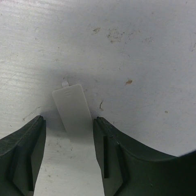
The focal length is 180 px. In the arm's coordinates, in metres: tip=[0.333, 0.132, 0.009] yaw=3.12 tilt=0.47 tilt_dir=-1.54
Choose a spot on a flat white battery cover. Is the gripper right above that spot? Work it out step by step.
Flat white battery cover: pixel (72, 109)
Going straight down, the gripper lands at: (69, 119)
Gap right in the image ≈ 0.004 m
Gap up in the image ≈ 0.010 m
Image right, in the arm's axes = (cos(yaw), sin(yaw)) = (cos(3.12), sin(3.12)) = (-1.000, 0.022)
Image up, in the arm's axes = (-sin(yaw), cos(yaw)) = (-0.022, -1.000)
Move = gap right × image right + gap up × image up = 0.004 × (-1.000, 0.022) + 0.010 × (-0.022, -1.000) = (-0.004, -0.010) m
Target = tip + move = (0.333, 0.132) + (-0.004, -0.010) = (0.329, 0.122) m
Length of the move = √((-0.004)² + (-0.010)²) = 0.011 m
Lined up (within 0.02 m)? 0.011 < 0.02, so yes
